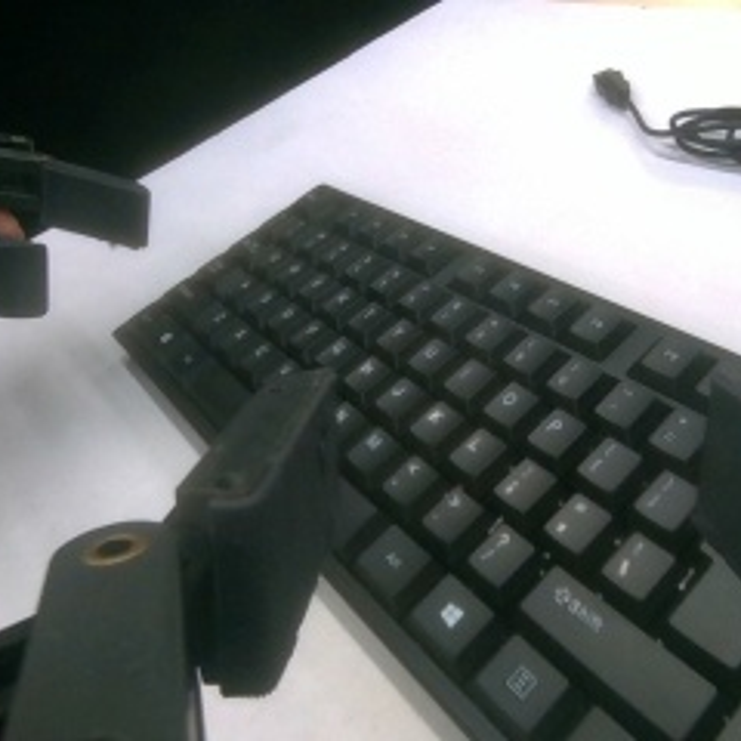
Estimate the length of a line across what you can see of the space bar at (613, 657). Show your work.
Real span ≈ 1.5 cm
Endpoints: (596, 680), (638, 627)
Span in the image = √((638 - 596)² + (680 - 627)²) = 68 px
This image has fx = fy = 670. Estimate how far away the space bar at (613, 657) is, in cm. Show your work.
Distance from the camera = focal length · real span / span in the image = 670 · 1.5 / 68 = 14.8 cm
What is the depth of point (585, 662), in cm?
14.9
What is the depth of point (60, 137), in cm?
50.4
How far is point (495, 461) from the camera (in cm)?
19.3
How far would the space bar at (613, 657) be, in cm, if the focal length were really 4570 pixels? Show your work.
Distance from the camera = focal length · real span / span in the image = 4570 · 1.5 / 68 = 100.8 cm
